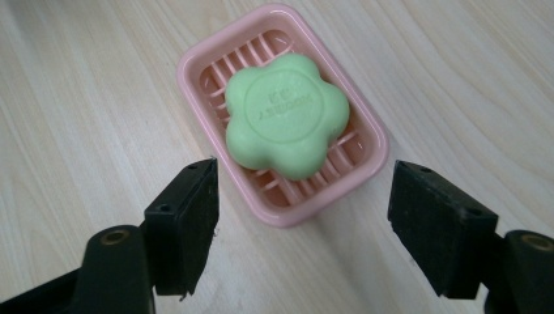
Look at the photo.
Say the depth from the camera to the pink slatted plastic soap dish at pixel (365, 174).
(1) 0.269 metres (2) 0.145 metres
(2)
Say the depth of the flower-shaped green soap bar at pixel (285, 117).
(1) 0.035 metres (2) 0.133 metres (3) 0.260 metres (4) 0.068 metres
(2)
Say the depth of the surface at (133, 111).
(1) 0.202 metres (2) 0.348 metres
(1)
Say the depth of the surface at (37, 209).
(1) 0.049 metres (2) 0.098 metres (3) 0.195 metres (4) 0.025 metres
(3)
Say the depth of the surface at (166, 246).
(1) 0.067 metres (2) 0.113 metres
(1)
